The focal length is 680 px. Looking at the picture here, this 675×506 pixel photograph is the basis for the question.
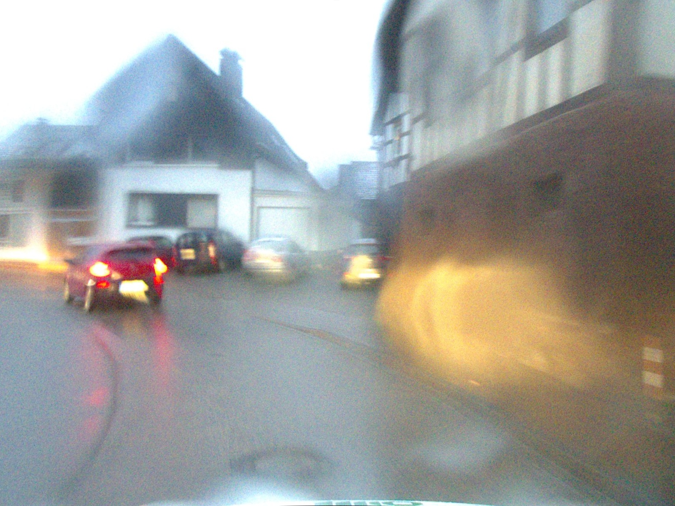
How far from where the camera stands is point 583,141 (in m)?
7.10

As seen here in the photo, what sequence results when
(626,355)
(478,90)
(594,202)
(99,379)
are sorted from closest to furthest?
(626,355), (594,202), (99,379), (478,90)

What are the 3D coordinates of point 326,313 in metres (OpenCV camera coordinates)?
(-0.24, 1.24, 14.64)

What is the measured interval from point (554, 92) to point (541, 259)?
72.5 inches

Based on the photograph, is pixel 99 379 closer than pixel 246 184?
Yes

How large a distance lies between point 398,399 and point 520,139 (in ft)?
11.5

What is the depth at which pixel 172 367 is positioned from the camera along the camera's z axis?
8.66 metres

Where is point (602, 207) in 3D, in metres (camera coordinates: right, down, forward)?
(2.65, -0.43, 6.83)

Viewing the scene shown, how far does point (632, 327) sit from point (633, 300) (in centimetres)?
24

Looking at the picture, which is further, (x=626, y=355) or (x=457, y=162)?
(x=457, y=162)

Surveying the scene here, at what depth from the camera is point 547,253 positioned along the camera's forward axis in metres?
7.94

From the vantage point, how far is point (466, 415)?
21.1ft

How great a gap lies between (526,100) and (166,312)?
30.3 feet

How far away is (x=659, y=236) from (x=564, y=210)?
138cm

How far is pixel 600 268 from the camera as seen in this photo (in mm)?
6842

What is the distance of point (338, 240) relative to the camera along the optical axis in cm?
3172

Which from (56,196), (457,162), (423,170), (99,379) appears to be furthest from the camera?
(56,196)

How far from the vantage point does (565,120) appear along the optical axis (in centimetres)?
745

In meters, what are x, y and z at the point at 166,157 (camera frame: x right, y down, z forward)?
(-7.39, -3.94, 29.30)

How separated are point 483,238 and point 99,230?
23753mm

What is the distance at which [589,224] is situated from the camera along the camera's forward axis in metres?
7.05

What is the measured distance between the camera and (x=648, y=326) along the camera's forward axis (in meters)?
6.41

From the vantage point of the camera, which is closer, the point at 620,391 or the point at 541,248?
the point at 620,391
